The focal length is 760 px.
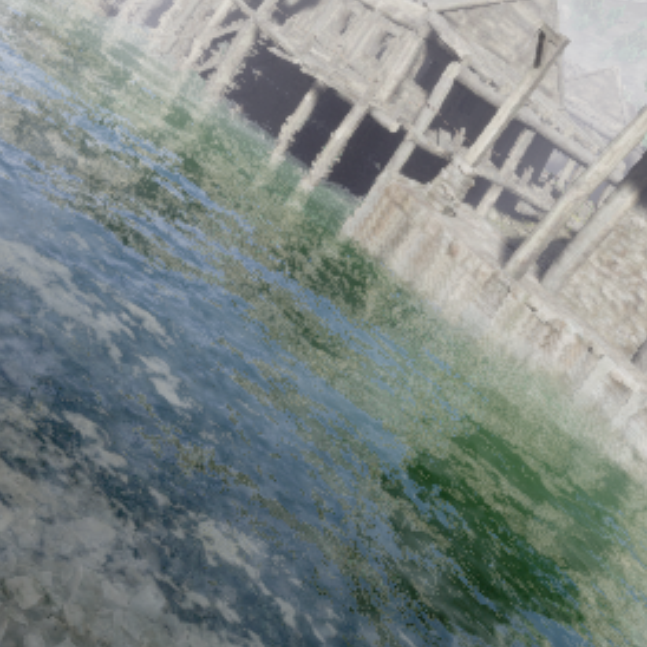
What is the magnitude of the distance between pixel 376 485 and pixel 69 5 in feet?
61.1

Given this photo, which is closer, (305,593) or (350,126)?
(305,593)

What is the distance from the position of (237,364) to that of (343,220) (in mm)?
9683

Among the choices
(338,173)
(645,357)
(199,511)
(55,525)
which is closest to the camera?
(55,525)

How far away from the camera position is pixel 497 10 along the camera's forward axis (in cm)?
2327

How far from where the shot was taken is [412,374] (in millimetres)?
12137

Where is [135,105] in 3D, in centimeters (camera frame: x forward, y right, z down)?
(1600, -411, -482)

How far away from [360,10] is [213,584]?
22.0 metres

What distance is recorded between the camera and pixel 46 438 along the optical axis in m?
5.77

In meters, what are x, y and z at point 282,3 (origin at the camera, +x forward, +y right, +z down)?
(27.03, -1.59, -12.23)

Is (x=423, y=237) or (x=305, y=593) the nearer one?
(x=305, y=593)

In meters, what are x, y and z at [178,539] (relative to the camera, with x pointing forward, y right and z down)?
(5.79, -1.01, 1.43)

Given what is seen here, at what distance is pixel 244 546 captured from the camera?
604 cm

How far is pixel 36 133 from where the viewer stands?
10.8m

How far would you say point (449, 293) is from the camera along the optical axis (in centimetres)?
1591

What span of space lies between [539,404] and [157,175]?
8.03m

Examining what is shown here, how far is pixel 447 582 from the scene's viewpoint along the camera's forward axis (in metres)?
7.83

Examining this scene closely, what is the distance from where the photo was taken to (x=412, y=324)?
14.3m

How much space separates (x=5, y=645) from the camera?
14.1ft

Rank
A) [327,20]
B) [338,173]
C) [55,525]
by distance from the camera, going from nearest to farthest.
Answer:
[55,525]
[338,173]
[327,20]

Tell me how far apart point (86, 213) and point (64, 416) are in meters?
4.19

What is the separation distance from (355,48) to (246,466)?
19542 mm

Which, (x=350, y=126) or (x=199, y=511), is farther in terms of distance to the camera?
(x=350, y=126)
